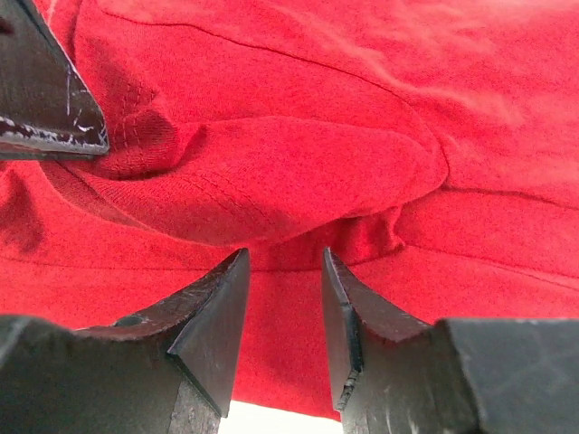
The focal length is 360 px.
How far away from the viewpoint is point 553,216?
0.19 meters

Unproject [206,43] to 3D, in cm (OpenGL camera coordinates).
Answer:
(-4.2, 8.0, -16.5)

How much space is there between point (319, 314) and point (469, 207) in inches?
3.88

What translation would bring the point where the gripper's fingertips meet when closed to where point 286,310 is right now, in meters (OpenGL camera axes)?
(0.000, -0.031, -0.034)

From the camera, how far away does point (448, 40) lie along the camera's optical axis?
183 mm

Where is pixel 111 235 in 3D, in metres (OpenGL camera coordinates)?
(-0.094, -0.010, -0.180)

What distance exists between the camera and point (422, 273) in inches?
7.27

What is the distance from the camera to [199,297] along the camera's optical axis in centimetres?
9.4

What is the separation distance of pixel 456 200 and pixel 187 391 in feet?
0.55

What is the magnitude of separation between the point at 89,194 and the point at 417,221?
0.503 feet

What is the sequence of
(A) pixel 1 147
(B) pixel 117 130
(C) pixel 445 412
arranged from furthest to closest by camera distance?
(B) pixel 117 130 > (A) pixel 1 147 > (C) pixel 445 412

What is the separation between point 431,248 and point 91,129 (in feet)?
0.53

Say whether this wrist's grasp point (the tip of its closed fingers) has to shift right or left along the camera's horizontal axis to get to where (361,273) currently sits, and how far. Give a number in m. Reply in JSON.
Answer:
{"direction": "right", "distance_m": 0.039}

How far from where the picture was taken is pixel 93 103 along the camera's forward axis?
0.09 m

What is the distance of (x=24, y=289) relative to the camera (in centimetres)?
17.1

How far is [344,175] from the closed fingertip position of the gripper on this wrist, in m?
0.04

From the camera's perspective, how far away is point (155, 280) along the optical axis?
179 millimetres

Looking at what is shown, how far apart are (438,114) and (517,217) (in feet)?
0.24

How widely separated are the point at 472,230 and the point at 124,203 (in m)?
0.17

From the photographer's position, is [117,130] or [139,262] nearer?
[117,130]

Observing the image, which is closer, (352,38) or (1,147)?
(1,147)

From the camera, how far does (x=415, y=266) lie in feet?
0.61

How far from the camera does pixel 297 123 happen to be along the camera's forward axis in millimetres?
137

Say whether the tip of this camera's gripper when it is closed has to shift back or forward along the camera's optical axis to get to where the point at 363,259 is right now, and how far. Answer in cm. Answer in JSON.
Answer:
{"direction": "forward", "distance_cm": 3.6}

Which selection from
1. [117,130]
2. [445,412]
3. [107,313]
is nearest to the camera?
[445,412]

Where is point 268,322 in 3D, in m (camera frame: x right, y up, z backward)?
(-0.015, -0.055, -0.183)

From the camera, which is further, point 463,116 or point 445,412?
point 463,116
